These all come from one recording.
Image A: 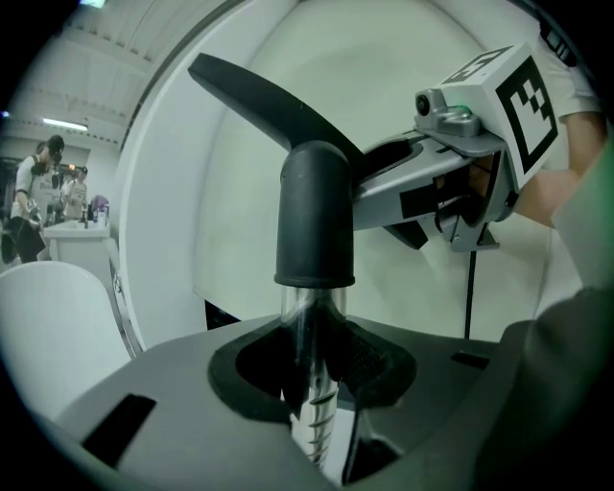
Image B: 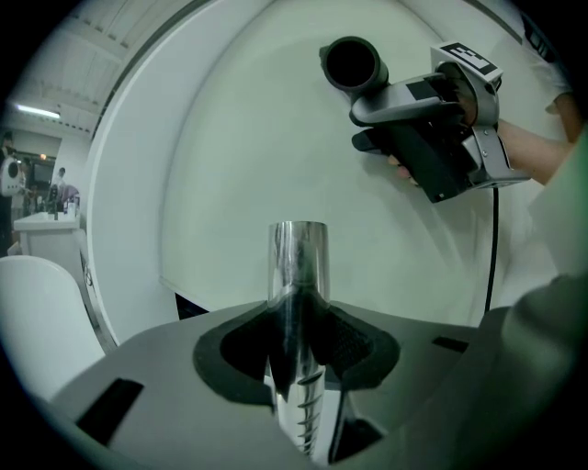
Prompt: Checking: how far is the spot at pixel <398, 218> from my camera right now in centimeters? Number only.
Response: 19.3

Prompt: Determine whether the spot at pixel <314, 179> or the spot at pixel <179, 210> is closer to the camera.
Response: spot at pixel <314, 179>

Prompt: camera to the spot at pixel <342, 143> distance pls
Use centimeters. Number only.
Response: 20.6

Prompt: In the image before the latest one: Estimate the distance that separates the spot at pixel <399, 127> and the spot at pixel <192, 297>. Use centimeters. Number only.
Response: 60.6

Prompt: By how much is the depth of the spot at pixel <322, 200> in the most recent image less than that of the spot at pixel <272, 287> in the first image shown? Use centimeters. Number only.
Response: 6.7

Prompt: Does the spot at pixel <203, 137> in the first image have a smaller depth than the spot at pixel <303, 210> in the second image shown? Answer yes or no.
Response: No.

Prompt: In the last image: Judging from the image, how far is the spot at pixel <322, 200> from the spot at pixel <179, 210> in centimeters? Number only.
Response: 32.6

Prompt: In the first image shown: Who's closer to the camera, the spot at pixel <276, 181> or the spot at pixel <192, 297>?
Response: spot at pixel <276, 181>

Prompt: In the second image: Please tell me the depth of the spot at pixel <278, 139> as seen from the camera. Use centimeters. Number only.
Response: 22.7

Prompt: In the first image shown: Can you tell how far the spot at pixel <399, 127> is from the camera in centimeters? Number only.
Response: 18.9

